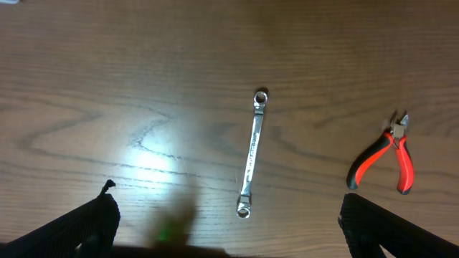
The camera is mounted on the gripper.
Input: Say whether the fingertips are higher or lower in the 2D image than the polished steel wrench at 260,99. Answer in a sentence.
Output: In the 2D image, the fingertips appear lower than the polished steel wrench at 260,99.
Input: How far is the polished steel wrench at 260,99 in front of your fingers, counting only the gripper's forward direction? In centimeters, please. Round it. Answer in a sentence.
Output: In the pointing direction, the distance still to close between the jaws and the polished steel wrench at 260,99 is 19 cm.
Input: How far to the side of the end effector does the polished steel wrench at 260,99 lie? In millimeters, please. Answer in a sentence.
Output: In the left-right direction, the polished steel wrench at 260,99 is displaced from the claw by 38 mm to the right.
